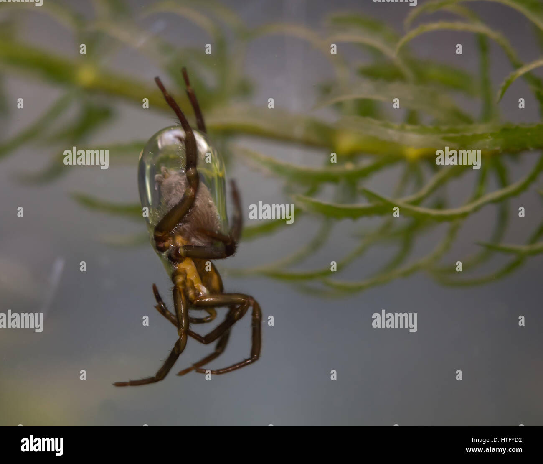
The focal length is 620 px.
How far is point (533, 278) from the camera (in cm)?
6.8
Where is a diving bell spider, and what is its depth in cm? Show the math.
Position in the image: (194, 255)
Endpoints: (183, 68), (204, 372)
Span in pixels = sqrt((204 - 183)**2 + (372 - 68)**2) = 305 px
Physical span ~ 2.6 cm
Depth = focal length * physical span / span in pixels = 620 * 2.6 / 305 = 5.3 cm
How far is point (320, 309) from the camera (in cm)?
6.8
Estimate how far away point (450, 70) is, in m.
0.068
